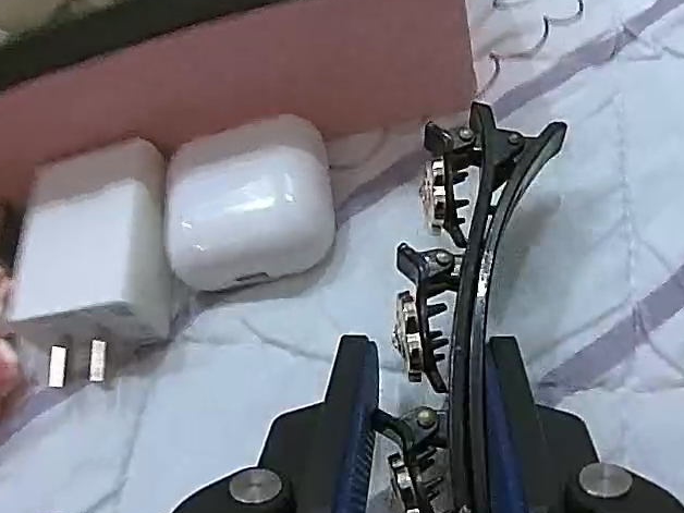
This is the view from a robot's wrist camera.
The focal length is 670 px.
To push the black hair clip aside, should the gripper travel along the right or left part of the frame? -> right
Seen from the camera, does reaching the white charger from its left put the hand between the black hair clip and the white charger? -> no
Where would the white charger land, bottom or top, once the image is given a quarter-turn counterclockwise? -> bottom
